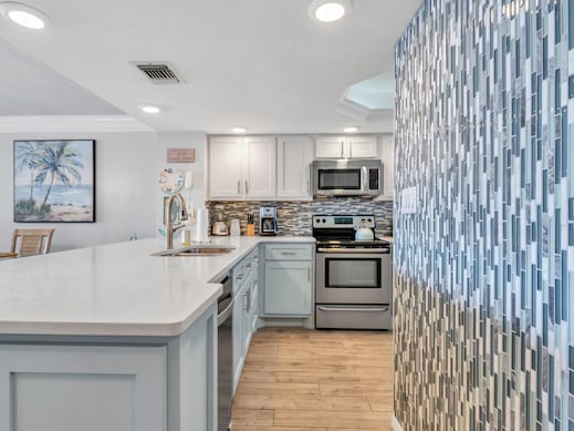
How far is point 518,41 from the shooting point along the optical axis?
933 millimetres

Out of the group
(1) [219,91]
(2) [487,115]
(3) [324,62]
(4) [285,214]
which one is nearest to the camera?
(2) [487,115]

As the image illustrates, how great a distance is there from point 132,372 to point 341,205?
367cm

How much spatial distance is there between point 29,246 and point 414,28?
15.0ft

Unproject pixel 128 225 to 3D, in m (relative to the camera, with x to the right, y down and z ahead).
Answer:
(-2.00, 0.13, 4.72)

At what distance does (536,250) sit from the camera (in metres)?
0.85

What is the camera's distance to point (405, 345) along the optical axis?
5.97 ft

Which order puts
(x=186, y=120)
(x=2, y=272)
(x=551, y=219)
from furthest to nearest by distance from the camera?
(x=186, y=120)
(x=2, y=272)
(x=551, y=219)

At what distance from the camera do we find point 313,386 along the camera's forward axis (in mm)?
2429

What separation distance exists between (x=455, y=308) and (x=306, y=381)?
1534 mm

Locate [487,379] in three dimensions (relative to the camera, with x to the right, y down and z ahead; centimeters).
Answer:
(58, 47, 106)

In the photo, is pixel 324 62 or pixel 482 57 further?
pixel 324 62

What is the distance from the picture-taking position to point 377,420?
2.02 m

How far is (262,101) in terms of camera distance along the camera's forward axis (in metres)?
2.98

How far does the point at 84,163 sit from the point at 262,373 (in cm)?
357

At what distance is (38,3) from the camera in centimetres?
159

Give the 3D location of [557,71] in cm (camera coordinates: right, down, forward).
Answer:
(58, -31, 79)

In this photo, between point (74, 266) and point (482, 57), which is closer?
point (482, 57)

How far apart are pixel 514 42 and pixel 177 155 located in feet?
11.7

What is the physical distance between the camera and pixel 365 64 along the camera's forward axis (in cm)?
223

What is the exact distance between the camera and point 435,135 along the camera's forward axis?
145 centimetres

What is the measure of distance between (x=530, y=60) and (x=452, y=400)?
1.08 meters

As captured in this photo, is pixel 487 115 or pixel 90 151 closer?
pixel 487 115
